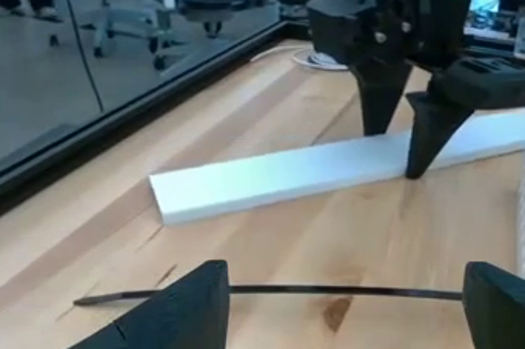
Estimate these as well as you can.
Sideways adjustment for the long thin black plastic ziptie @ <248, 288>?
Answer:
4 centimeters left.
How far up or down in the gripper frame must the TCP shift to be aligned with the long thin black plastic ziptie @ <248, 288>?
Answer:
8 centimeters down.
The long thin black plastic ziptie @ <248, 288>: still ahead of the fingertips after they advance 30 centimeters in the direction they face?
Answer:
No.
